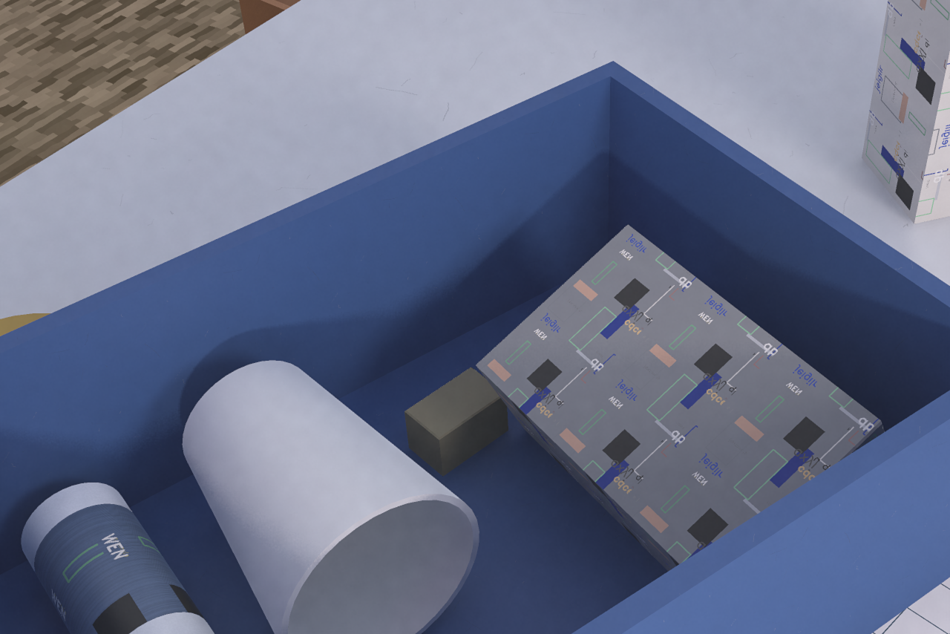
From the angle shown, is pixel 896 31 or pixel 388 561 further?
pixel 896 31

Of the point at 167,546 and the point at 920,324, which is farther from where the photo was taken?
the point at 167,546

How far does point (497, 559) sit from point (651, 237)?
7.58 inches

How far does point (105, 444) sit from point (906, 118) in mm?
449

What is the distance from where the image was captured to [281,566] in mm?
529

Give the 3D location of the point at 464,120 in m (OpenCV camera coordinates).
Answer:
(-0.007, -0.121, 0.870)

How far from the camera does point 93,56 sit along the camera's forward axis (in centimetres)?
268.3

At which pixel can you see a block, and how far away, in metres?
(456, 421), 0.643 metres

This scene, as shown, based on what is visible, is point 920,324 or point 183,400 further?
point 183,400

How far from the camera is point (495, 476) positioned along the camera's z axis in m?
0.653

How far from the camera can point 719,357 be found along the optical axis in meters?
0.578

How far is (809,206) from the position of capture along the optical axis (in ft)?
1.972

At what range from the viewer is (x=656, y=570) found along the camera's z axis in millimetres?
609

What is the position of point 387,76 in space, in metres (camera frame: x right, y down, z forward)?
(-0.057, -0.155, 0.910)

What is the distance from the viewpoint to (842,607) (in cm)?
54.8

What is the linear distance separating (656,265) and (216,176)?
332 mm

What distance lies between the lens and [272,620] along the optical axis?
0.537 meters

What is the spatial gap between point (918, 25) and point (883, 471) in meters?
0.315
